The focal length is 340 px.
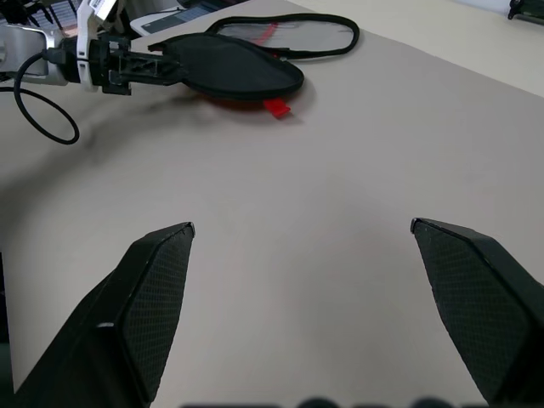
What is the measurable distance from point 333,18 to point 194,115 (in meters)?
0.356

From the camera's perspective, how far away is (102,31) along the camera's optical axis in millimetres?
395

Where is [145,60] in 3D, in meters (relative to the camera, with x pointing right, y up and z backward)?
(-0.148, 0.170, -0.391)

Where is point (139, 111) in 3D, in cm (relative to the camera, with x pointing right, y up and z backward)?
(-17.8, 12.6, -45.2)

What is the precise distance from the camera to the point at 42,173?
381 mm

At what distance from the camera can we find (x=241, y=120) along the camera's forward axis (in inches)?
16.51

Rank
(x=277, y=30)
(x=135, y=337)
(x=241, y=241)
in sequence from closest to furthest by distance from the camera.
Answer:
(x=135, y=337)
(x=241, y=241)
(x=277, y=30)

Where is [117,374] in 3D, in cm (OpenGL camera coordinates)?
(-2.9, -3.2, -6.2)

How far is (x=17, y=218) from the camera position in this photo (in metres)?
0.338

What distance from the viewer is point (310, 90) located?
45.5cm

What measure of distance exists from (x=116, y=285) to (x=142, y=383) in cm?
2.0

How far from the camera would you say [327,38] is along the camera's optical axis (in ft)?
1.858

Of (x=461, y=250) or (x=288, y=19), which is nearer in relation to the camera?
(x=461, y=250)

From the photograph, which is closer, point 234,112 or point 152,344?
point 152,344

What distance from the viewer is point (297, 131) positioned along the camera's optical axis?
394 millimetres

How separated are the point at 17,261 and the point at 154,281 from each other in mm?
316

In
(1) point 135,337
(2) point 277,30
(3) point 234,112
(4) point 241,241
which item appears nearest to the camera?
(1) point 135,337

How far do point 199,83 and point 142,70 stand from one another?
2.82 inches

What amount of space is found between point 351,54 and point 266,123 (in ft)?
0.707

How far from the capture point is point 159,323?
74 millimetres

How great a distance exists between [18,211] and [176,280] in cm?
35.3

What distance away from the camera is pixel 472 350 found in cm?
7.4

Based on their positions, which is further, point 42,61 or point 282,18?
point 282,18
